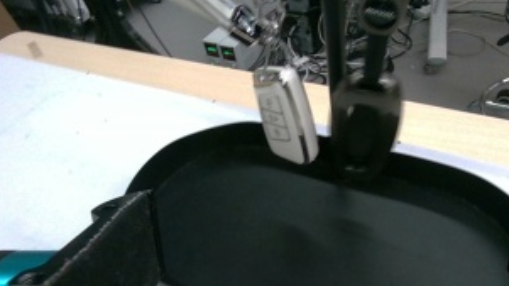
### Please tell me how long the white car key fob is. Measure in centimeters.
approximately 6.1cm

